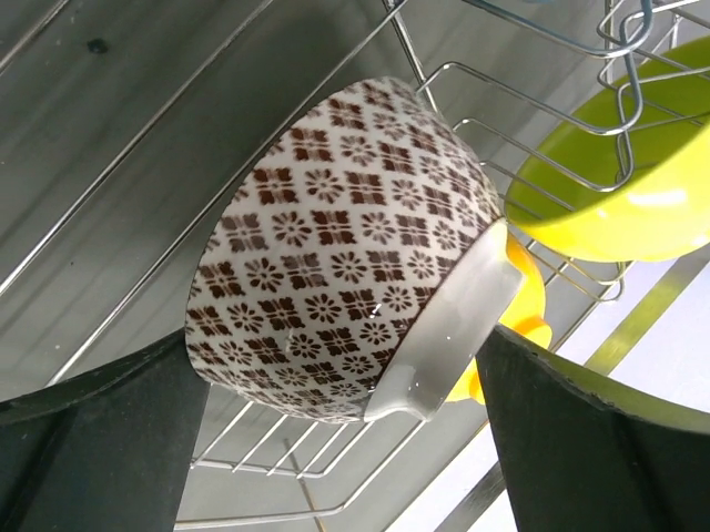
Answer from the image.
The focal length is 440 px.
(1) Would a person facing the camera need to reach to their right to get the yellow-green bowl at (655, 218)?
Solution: no
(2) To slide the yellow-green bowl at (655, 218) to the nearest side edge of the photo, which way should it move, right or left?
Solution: right
